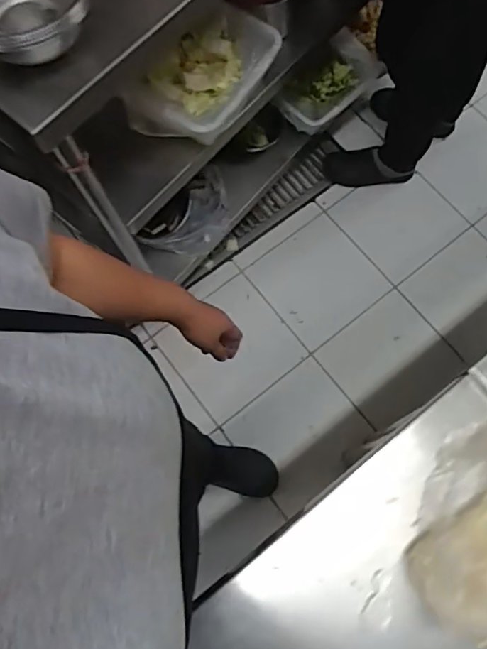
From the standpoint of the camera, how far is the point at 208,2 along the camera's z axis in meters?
0.728

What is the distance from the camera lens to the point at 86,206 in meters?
0.864

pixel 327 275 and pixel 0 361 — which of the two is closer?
pixel 0 361

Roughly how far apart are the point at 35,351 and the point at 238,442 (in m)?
1.140

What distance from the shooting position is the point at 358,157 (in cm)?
155.7

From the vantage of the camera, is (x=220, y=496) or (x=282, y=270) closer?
(x=220, y=496)

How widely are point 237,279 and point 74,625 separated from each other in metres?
1.289

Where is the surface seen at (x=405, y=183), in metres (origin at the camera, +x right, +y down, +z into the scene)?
(0.491, -0.426, 1.529)

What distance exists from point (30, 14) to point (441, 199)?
1.201 m

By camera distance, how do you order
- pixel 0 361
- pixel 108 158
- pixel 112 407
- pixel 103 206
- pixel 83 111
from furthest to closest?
pixel 108 158 → pixel 103 206 → pixel 83 111 → pixel 112 407 → pixel 0 361

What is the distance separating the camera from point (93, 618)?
0.225 meters

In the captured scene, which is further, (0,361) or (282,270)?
(282,270)

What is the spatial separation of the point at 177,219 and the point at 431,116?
903 mm

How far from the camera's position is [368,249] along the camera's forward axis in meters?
1.502

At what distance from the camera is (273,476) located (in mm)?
1300

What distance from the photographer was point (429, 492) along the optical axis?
1.499 feet

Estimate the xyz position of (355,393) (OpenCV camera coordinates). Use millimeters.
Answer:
(294, 177, 1357)

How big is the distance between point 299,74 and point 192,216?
21.00 inches

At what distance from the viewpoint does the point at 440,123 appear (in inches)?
63.07

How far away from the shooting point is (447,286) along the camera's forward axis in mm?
1442

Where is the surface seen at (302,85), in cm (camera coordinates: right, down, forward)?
(16.8, -67.1, 143.4)

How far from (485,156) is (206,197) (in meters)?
0.886

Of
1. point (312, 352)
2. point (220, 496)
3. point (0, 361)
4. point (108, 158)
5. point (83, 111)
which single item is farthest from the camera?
point (312, 352)
